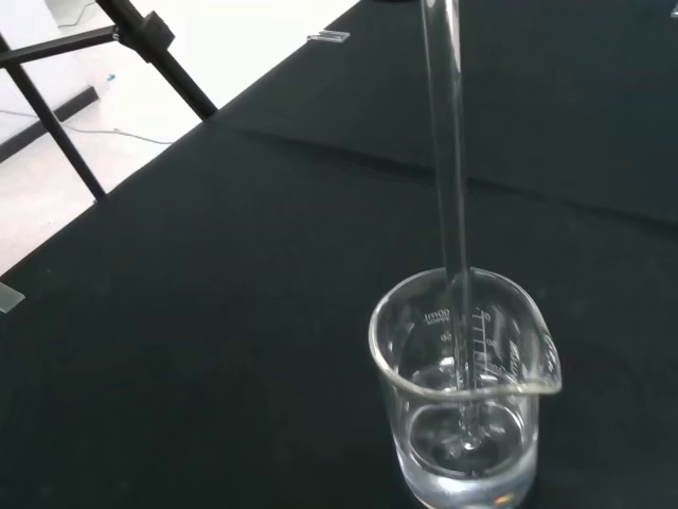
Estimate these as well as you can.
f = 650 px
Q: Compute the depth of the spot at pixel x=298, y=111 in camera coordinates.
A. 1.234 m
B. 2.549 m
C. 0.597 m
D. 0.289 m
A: C
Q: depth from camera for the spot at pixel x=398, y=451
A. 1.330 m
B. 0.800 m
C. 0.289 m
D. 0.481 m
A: C
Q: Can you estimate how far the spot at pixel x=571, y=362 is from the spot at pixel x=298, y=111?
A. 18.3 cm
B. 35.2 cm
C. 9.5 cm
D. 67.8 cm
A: B
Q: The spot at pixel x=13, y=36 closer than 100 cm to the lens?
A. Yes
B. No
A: B
